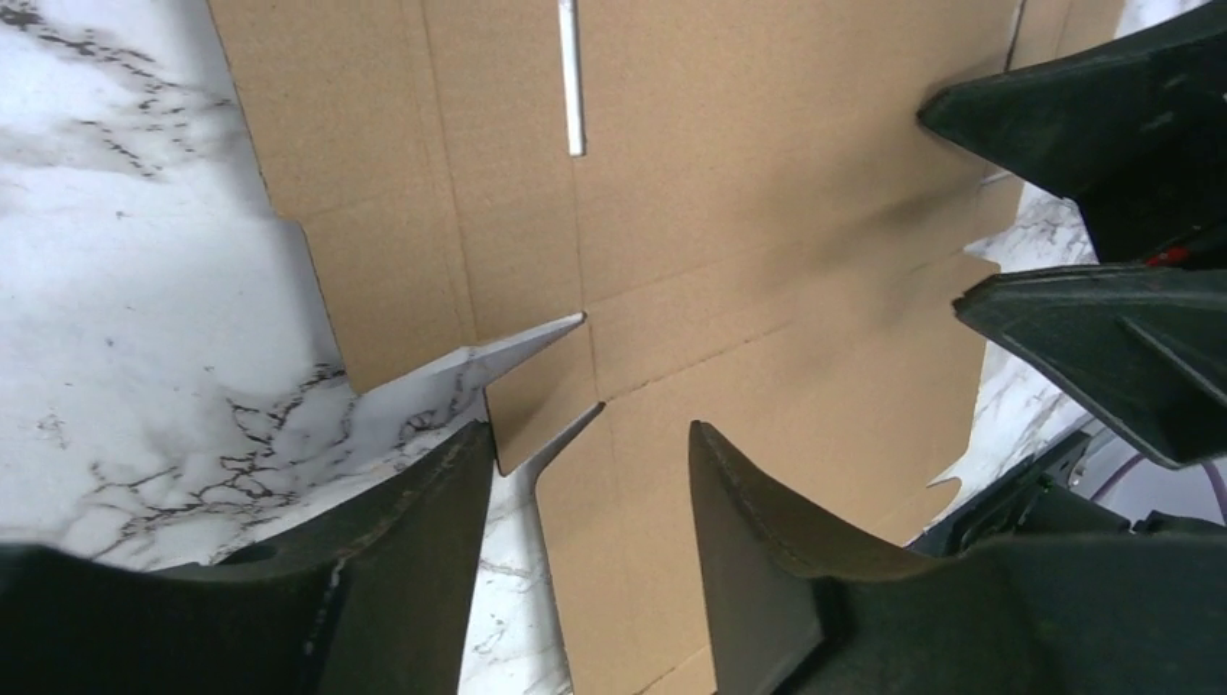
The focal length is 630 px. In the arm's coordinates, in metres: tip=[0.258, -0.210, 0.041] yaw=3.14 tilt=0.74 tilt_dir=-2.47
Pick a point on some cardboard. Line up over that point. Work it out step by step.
Cardboard: pixel (760, 220)
Where the gripper would land: (535, 391)
Offset right in the image ≈ 0.080 m
Offset up in the image ≈ 0.036 m
Image right, in the arm's axes = (cos(yaw), sin(yaw)) = (cos(3.14), sin(3.14)) = (-1.000, 0.002)
Image up, in the arm's axes = (-sin(yaw), cos(yaw)) = (-0.002, -1.000)
Move = offset right * image right + offset up * image up = 0.080 * (-1.000, 0.002) + 0.036 * (-0.002, -1.000) = (-0.080, -0.036) m
Goal = tip + move = (0.258, -0.210) + (-0.080, -0.036) = (0.178, -0.246) m
Length of the move = sqrt((-0.080)^2 + (-0.036)^2) = 0.088 m
Lined up before moving (within 0.02 m)? 0.088 >= 0.02, so no
